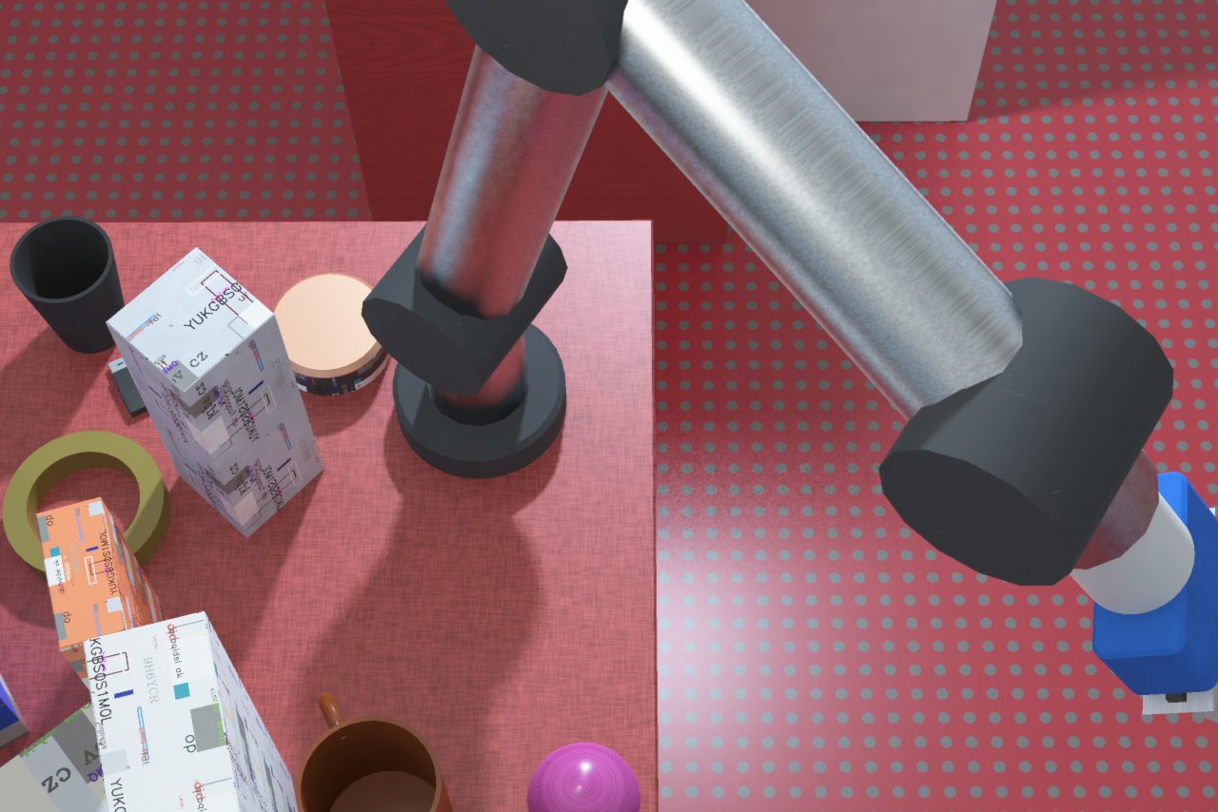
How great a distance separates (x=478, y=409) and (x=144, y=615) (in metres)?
0.26

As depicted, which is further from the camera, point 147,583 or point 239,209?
point 239,209

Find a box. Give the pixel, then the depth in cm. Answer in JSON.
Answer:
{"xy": [219, 390], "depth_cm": 115.9}

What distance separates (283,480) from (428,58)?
93.0 centimetres

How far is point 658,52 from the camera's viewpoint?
821 mm

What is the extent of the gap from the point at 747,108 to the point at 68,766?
59.4cm

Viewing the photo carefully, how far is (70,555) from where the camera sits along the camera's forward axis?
110.7cm

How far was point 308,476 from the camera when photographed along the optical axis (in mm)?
1327

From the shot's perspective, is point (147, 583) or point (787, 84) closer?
point (787, 84)

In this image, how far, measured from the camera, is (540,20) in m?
0.83

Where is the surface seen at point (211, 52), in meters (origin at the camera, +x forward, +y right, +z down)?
(2.607, -0.533, -0.474)

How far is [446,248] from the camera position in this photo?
1.11m

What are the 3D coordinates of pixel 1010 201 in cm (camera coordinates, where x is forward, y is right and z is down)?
(247.9, 51.1, -26.2)

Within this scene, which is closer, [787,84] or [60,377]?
[787,84]

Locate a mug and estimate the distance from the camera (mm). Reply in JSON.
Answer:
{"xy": [369, 767], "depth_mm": 1221}

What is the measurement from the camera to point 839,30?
2.37 meters

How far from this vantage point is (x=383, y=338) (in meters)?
1.23

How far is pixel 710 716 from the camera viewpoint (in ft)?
7.10

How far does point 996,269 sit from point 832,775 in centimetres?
69.3
